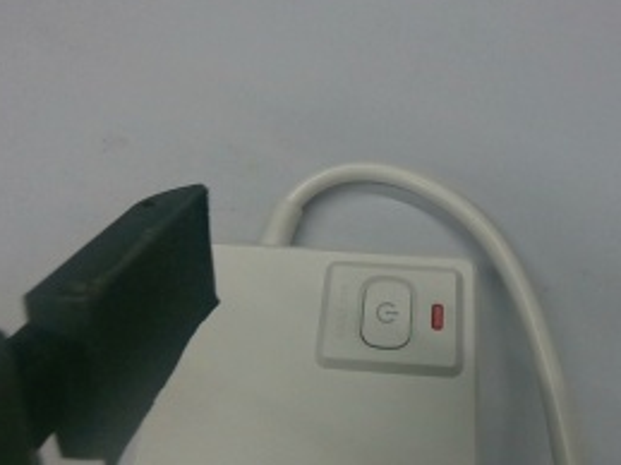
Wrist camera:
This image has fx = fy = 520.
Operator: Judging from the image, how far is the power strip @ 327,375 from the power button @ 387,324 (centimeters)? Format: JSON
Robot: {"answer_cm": 2}
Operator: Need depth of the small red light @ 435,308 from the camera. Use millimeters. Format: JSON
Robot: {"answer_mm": 138}
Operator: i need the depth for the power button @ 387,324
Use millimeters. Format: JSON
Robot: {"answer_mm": 137}
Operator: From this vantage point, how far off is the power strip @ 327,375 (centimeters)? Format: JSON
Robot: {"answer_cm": 13}
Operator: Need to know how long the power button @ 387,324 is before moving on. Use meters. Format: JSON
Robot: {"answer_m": 0.02}
